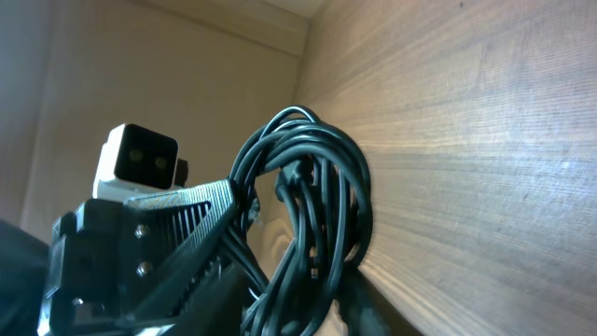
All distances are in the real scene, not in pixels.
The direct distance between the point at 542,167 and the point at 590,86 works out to 5.5 centimetres.
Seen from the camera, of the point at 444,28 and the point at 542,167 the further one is the point at 444,28.
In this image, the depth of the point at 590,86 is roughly 18.6 centimetres.
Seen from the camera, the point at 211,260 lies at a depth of 14.6 centimetres.
